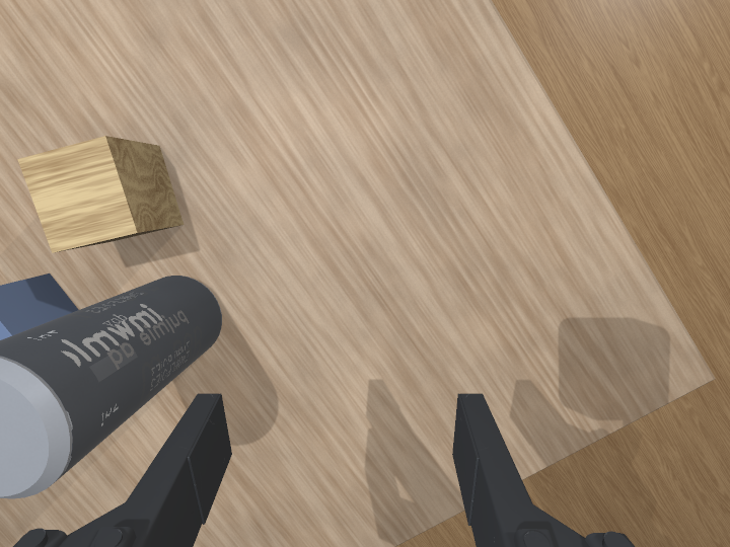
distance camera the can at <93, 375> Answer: 15 centimetres.
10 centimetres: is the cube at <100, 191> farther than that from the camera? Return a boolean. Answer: True
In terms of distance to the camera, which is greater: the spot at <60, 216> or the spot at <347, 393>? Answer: The spot at <347, 393>.
